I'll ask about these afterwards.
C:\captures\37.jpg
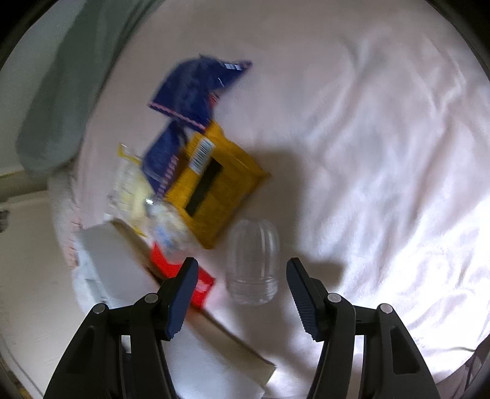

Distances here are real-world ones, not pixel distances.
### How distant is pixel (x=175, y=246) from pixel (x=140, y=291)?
2.6 inches or so.

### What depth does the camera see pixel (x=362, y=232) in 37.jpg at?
It's 4.2 inches away.

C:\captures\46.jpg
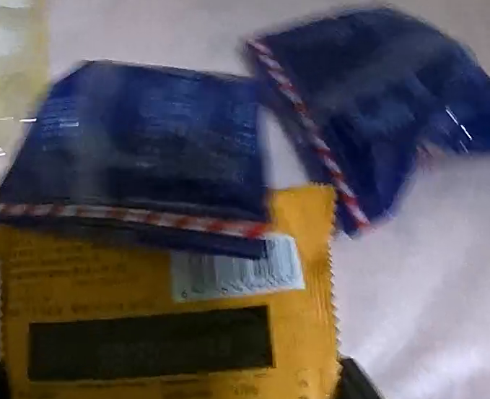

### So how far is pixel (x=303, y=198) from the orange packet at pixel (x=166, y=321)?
Estimated: 1.5 inches.

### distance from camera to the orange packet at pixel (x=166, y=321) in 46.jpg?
Approximately 3.2 inches.

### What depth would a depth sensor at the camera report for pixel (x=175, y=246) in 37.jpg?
The camera is 7.4 inches from pixel (x=175, y=246) in 37.jpg.

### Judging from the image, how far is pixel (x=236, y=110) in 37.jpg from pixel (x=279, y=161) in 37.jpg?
They're about 2.3 inches apart.

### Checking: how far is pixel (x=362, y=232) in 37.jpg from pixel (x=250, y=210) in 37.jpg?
It's about 3.4 inches.

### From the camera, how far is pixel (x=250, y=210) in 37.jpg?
Estimated at 5.9 inches.

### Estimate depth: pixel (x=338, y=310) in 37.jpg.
Looks like 2.5 inches.

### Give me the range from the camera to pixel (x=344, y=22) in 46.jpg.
Somewhere near 4.9 inches.

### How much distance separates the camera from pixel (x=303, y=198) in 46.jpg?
The depth is 3.7 inches.

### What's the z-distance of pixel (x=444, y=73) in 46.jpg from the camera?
Maybe 4.5 inches.

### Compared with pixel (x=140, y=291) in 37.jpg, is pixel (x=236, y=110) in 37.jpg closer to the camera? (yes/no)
Yes

